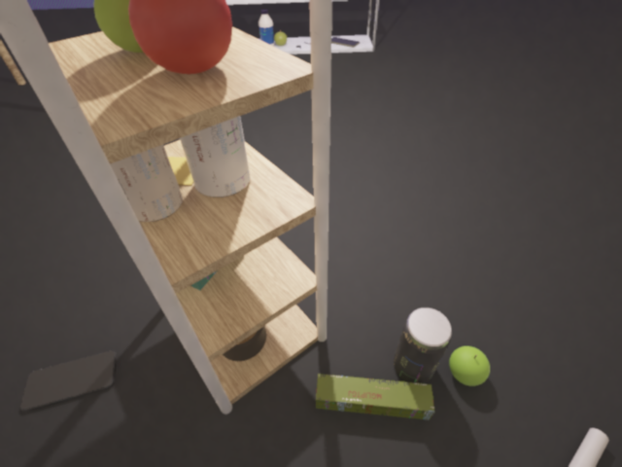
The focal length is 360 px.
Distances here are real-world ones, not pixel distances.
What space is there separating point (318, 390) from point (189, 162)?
0.405 m

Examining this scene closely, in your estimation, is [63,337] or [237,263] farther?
[63,337]

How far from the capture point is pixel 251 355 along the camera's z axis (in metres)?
0.649

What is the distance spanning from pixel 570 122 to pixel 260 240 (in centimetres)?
129.9

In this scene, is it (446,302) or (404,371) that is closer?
(404,371)

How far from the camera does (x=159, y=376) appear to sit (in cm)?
65.2

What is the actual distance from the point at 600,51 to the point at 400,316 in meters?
1.779

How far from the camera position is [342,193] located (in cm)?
99.6

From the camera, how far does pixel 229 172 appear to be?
438mm

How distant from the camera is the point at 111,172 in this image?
26.1 cm

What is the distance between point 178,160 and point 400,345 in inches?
17.75

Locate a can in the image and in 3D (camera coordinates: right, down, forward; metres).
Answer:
(218, 159), at (-0.107, -0.086, 0.419)

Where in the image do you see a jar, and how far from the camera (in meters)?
(422, 344), 0.538 meters

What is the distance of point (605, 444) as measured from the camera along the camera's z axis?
0.544 meters

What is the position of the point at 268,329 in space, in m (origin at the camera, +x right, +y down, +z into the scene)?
(-0.081, 0.184, 0.695)

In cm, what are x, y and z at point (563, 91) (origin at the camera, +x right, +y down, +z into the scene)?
(96.3, -54.0, 138.4)

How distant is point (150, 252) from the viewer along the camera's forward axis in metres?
0.321

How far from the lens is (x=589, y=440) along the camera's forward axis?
1.794 feet

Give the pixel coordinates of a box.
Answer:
(374,396)

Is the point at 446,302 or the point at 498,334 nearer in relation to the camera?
the point at 498,334
